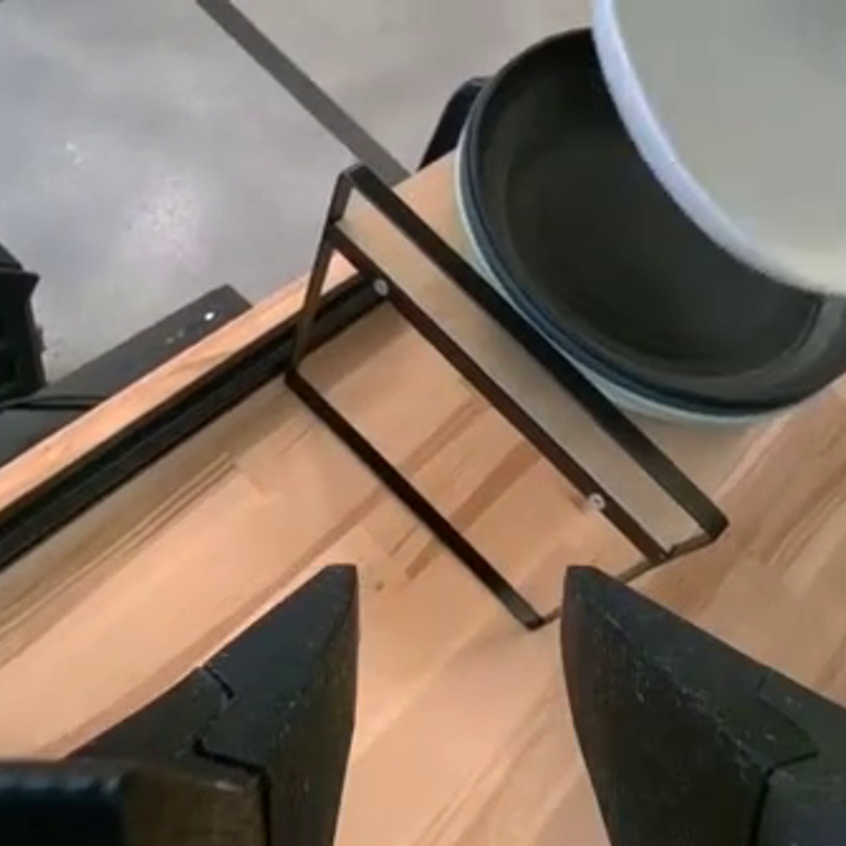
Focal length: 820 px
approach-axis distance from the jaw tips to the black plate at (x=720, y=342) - 25.2 cm
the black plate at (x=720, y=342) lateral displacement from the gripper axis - 12.8 cm to the right
